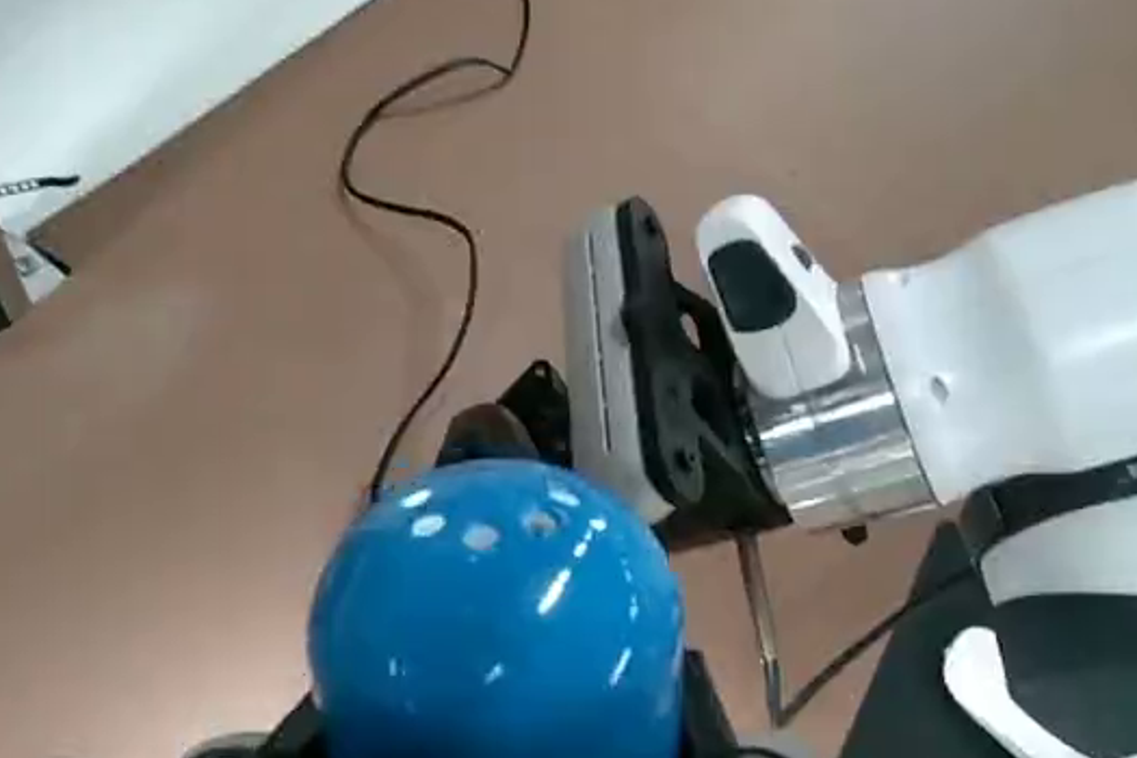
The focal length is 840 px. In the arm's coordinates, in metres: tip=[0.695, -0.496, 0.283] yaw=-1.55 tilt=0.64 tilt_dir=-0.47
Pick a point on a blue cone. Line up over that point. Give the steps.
Blue cone: pixel (499, 642)
Where the gripper would land: (524, 682)
Error right in the picture: about -0.018 m
Error up in the picture: about -0.002 m
Picture right, in the arm's axes = (cos(yaw), sin(yaw)) = (cos(-1.55), sin(-1.55)) = (0.021, -1.000)
Picture up, in the arm's axes = (-sin(yaw), cos(yaw)) = (1.000, 0.021)
Move = error right * picture right + error up * picture up = -0.018 * (0.021, -1.000) + (-0.002) * (1.000, 0.021) = (-0.002, 0.018) m
New position = tip + move = (0.695, -0.496) + (-0.002, 0.018) = (0.693, -0.478) m
Distance to move = sqrt((-0.002)^2 + 0.018^2) = 0.018 m
Already lined up (within 0.02 m)? 0.018 < 0.02, so yes
